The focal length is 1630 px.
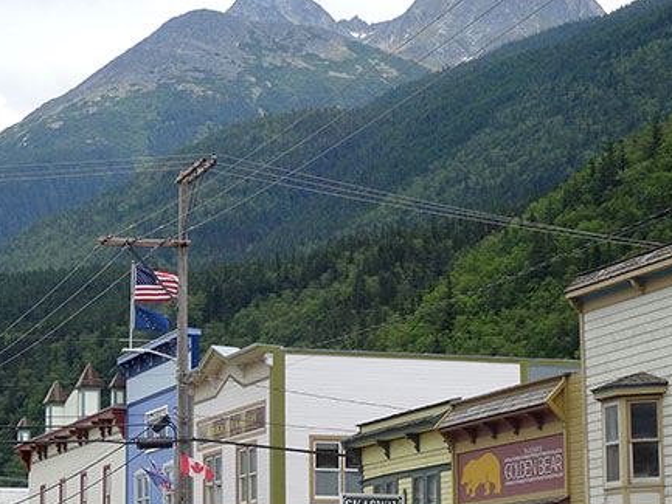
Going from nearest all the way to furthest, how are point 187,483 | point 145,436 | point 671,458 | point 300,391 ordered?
point 671,458, point 187,483, point 300,391, point 145,436

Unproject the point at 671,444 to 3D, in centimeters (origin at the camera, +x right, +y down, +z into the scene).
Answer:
(588, 338, 2852)

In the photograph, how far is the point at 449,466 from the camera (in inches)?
1452

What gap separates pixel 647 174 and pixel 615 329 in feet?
133

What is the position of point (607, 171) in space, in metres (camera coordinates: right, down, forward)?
(12.36, -3.66, 74.41)

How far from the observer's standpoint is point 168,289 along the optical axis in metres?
43.6

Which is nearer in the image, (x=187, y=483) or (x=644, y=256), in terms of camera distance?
(x=644, y=256)

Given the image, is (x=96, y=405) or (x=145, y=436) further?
(x=96, y=405)

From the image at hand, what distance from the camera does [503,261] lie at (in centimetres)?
7799

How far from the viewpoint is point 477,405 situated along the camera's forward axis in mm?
35167

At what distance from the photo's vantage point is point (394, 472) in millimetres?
39564

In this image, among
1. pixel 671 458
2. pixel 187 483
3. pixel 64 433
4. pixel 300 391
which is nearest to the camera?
pixel 671 458

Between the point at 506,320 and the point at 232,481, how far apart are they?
26.1 m

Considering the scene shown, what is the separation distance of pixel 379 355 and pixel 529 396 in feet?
48.3

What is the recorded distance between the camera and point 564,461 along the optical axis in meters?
31.6

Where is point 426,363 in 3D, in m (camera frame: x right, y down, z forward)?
(2.66, 3.30, 47.99)

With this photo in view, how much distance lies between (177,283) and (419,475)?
343 inches

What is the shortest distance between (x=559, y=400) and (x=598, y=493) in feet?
7.14

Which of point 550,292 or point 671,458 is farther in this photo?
point 550,292

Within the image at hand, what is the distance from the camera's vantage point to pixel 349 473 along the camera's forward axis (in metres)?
47.0

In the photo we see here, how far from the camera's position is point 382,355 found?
4741 cm

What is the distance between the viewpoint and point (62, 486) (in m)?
65.6

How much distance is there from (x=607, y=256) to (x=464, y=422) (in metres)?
39.2
